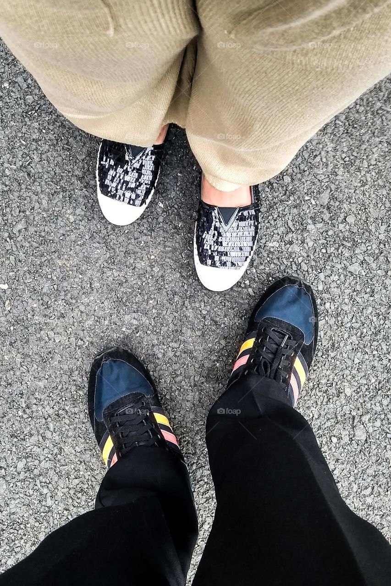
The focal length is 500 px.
Operator: Estimate how far the black sneaker at column 280, row 336 lies from the white rubber toe cap at column 218, row 276 in the physical scene.
a) 3 cm
b) 1 cm
c) 7 cm
d) 14 cm
Robot: d
Operator: From this photo, how wide is the black sneaker at column 280, row 336?
a) 6 cm
b) 11 cm
Robot: b
Operator: Please report the distance between the lens and the black and white patterned slip-on shoe at column 225, row 242.
a) 78 cm
b) 38 cm
Robot: a
Operator: Not the length, the width: how wide is the black and white patterned slip-on shoe at column 225, row 242?
a) 10 cm
b) 5 cm
c) 18 cm
d) 3 cm
Robot: a
Operator: Guess how far the black sneaker at column 280, row 336 is from the lens.
a) 154 cm
b) 291 cm
c) 82 cm
Robot: c
